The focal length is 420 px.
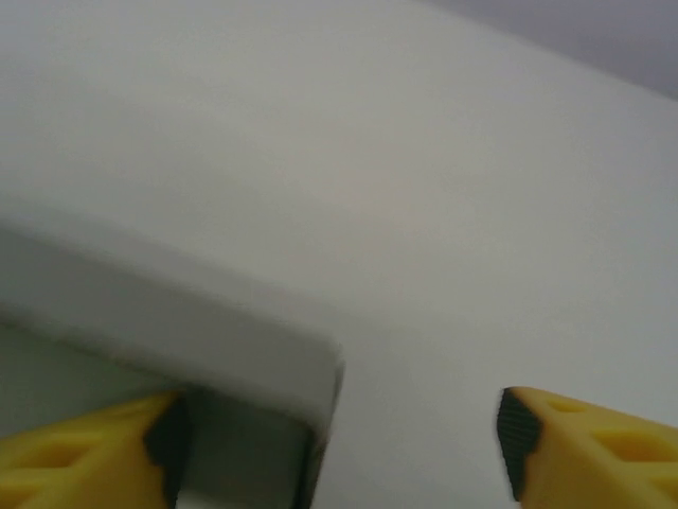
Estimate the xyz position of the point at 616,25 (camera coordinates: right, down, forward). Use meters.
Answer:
(0.312, -0.259, 0.466)

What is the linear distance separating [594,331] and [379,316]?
14.8 centimetres

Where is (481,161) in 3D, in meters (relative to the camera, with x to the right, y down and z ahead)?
(0.115, -0.076, 0.339)

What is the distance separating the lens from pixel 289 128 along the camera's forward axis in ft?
1.02

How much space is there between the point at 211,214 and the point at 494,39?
0.39 meters

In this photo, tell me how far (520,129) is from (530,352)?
219 mm

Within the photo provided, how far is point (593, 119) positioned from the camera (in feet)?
1.36

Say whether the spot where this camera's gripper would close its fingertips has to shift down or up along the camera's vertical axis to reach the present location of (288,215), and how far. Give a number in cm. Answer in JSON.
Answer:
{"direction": "up", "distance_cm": 6.0}

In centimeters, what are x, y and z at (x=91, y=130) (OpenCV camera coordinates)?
(-16.4, -8.0, 26.9)

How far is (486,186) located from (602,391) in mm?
163

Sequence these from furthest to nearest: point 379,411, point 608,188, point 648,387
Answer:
point 608,188 > point 648,387 > point 379,411

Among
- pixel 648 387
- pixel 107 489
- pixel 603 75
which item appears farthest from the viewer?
pixel 603 75

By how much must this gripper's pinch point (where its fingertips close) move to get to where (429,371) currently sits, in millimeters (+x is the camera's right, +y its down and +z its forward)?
(48, 30, 137)

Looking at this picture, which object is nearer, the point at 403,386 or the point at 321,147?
the point at 403,386

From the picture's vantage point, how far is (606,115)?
425 millimetres

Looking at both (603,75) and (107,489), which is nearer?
(107,489)

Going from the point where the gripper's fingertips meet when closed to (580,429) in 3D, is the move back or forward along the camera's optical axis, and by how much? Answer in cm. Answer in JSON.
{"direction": "back", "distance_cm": 2.3}

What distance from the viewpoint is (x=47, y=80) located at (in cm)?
28.4

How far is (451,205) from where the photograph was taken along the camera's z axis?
12.00 inches

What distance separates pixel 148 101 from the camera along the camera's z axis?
0.29 m

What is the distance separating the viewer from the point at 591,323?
0.897 ft

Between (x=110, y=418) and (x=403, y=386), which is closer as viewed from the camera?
(x=110, y=418)

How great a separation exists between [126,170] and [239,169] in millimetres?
70

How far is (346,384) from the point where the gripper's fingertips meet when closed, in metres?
0.13

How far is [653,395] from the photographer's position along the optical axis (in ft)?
0.83

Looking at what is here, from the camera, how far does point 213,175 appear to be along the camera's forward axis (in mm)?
271

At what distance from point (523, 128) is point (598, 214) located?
0.10 metres
